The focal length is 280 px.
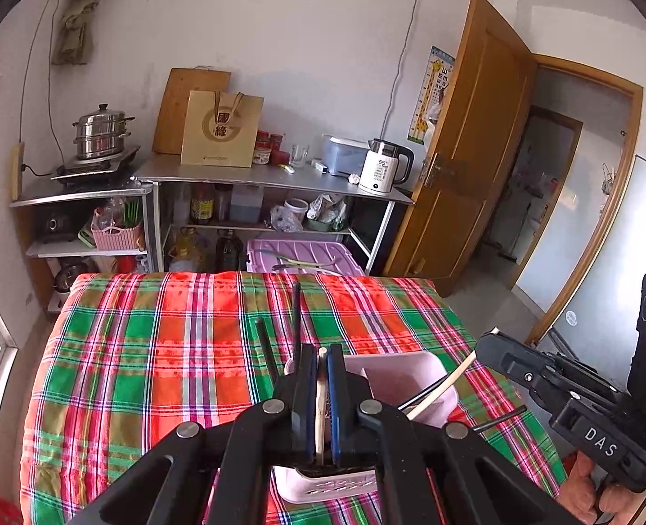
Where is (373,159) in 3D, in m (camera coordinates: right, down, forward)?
(0.214, -0.445, 1.121)

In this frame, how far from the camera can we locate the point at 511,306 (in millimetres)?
2203

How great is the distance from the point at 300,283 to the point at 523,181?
376.5 centimetres

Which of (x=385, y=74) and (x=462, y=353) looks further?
(x=385, y=74)

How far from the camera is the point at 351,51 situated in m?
1.161

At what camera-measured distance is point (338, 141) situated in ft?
4.006

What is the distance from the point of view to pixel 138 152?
1.089m

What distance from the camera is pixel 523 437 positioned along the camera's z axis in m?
0.293

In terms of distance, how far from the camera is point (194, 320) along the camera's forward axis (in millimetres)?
381

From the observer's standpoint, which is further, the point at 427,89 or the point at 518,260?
the point at 518,260

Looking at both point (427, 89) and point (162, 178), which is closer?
point (162, 178)

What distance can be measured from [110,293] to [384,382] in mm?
444

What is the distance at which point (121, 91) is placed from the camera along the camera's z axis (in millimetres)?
886

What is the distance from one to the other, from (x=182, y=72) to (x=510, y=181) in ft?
11.628

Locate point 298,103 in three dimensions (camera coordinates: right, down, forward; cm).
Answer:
(-12.8, -82.6, 125.8)

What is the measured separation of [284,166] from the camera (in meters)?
1.241

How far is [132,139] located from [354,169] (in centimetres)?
114.6
